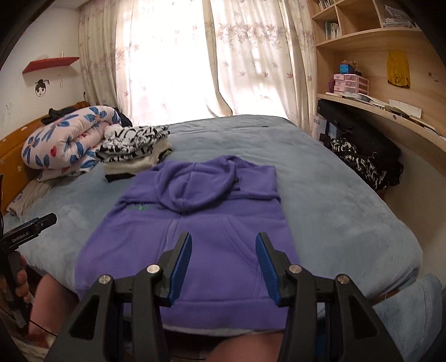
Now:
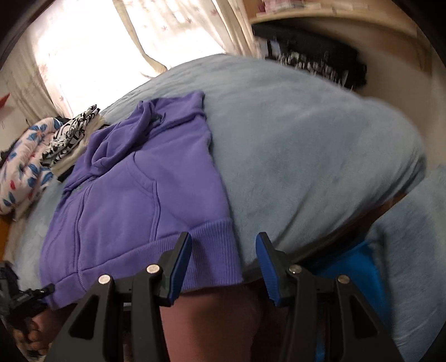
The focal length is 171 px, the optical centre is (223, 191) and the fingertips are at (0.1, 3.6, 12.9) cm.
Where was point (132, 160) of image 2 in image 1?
[229, 224]
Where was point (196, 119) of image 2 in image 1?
[274, 202]
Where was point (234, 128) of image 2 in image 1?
[304, 226]
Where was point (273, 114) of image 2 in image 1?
[332, 223]
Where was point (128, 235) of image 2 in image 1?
[233, 290]
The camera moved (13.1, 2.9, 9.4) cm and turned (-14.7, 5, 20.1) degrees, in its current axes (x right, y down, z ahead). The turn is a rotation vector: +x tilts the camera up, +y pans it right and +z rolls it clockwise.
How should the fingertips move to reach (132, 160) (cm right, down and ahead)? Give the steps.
In image 1: (229, 224)
Lens distortion: too large to triangulate
Depth by eye: about 22.8 cm
Right of the camera: about -13.8 cm
Down from the camera: about -4.6 cm
Offset = (right, down, depth) - fingertips = (-13.8, -4.6, 22.8) - (0.1, 3.6, 12.9) = (-13.9, -8.2, 9.9) cm
Would closing now pinch that exact spot? no
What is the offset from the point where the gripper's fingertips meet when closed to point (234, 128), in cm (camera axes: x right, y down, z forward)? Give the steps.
In image 1: (304, 226)
Lens distortion: too large to triangulate
Depth by eye: about 26.3 cm
Right of the camera: about 1.7 cm
Down from the camera: about -10.2 cm
Offset = (right, down, depth) - fingertips = (1.7, -10.2, 26.3) - (0.1, 3.6, 12.9) = (1.6, -13.8, 13.4) cm
Would closing now pinch that exact spot? no
